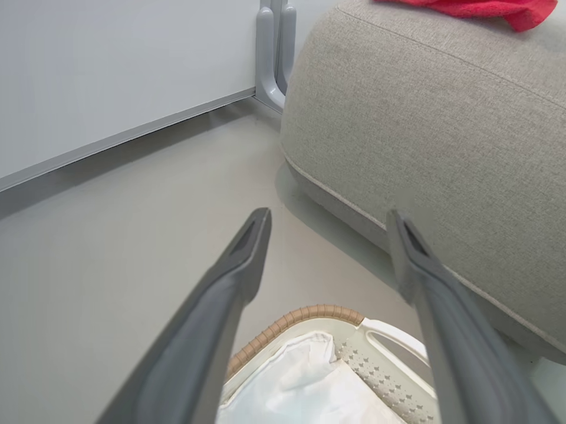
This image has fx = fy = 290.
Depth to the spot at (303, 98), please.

36.4 centimeters

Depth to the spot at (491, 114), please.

23.6 centimeters

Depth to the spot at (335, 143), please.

35.6 centimeters

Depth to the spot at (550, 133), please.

21.5 centimeters

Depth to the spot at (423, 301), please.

7.6 centimeters

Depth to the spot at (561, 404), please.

34.8 centimeters

